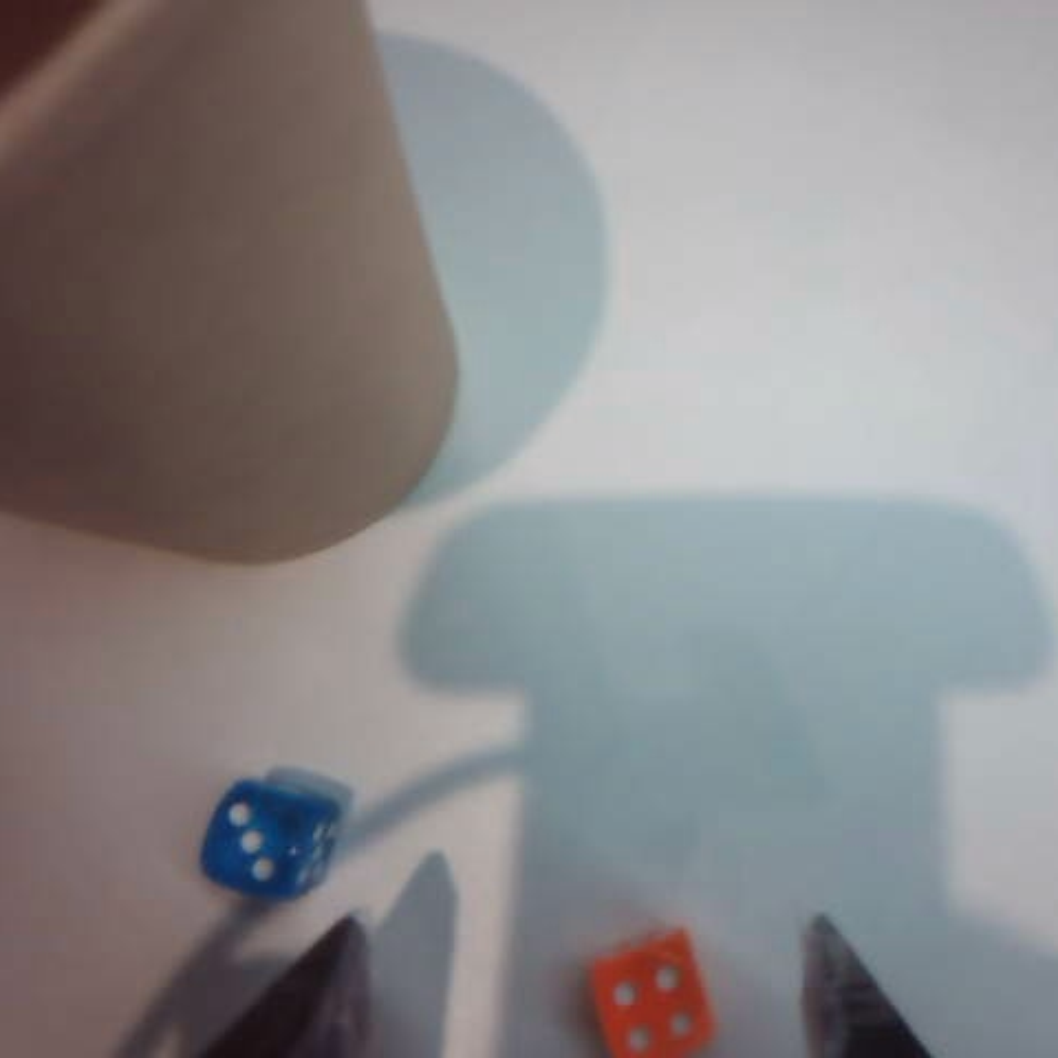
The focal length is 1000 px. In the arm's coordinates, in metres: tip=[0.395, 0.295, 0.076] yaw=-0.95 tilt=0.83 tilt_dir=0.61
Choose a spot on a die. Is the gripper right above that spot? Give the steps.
Die: pixel (651, 997)
Going straight down, the gripper lands at: (609, 891)
Gap right in the image: about 0.006 m
Gap up in the image: about -0.010 m
Image right, in the arm's axes = (cos(yaw), sin(yaw)) = (cos(-0.95), sin(-0.95)) = (0.582, -0.813)
Image up, in the arm's axes = (-sin(yaw), cos(yaw)) = (0.813, 0.582)
Move = gap right * image right + gap up * image up = 0.006 * (0.582, -0.813) + (-0.010) * (0.813, 0.582) = (-0.005, -0.011) m
Target = tip + move = (0.395, 0.295) + (-0.005, -0.011) = (0.390, 0.284) m
Distance to move = sqrt((-0.005)^2 + (-0.011)^2) = 0.012 m
Lined up (within 0.02 m)? 0.012 < 0.02, so yes
